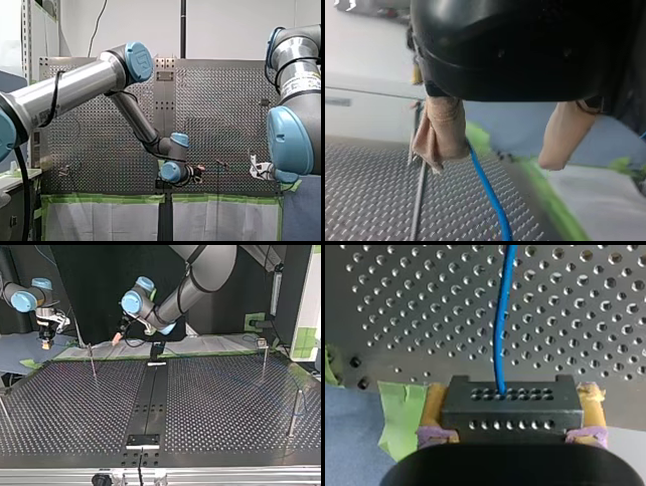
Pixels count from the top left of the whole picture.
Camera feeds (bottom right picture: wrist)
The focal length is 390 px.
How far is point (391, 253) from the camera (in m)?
0.310
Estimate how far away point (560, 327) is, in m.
0.324
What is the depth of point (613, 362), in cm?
33.7
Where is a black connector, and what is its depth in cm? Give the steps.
Position in the image: (511, 404)
Opposite edges: (442, 409), (581, 409)
Size in pixels = 581 - 442 = 139 px
True size: about 3.9 cm
Distance = focal length * true size / size in pixels = 390 * 3.9 / 139 = 10.9 cm
